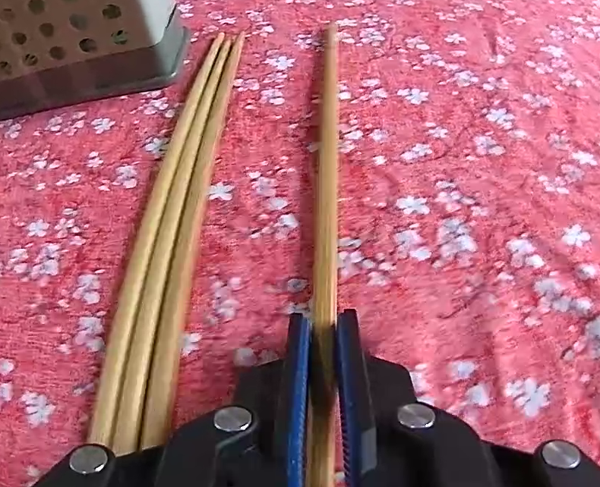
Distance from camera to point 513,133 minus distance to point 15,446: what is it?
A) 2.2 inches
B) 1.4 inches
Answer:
A
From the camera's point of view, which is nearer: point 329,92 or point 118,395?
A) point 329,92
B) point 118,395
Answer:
B
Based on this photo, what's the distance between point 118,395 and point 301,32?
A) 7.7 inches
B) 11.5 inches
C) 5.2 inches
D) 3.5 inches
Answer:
A
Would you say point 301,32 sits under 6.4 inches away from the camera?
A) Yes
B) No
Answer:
B
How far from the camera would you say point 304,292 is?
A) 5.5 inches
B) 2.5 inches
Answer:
A
